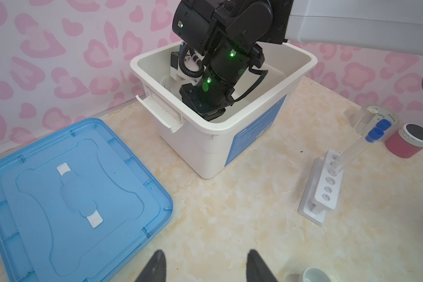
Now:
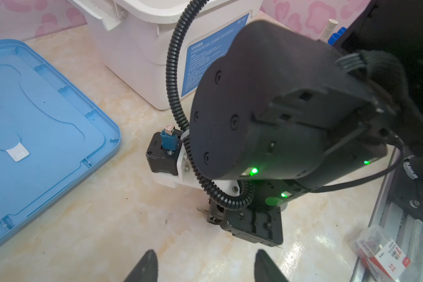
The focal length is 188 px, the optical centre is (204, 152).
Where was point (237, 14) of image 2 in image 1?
[277, 99]
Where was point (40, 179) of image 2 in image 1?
[110, 245]
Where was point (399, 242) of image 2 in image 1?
out of view
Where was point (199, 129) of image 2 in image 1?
moved
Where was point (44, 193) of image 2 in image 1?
[113, 259]
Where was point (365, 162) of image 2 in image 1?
moved
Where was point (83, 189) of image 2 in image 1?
[142, 256]
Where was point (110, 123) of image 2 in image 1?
[164, 193]
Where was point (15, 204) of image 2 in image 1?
[92, 268]
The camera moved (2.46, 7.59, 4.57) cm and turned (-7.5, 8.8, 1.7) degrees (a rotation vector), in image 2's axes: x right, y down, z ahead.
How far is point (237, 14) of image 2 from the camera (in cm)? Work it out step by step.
Same point in image 1: (277, 99)
Lens distortion: small, but non-square pixels can throw off triangulation
Depth ≈ 32.9 cm
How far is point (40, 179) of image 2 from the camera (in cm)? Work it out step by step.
Same point in image 1: (110, 245)
Lens distortion: small, but non-square pixels can throw off triangulation
Depth ≈ 25.8 cm
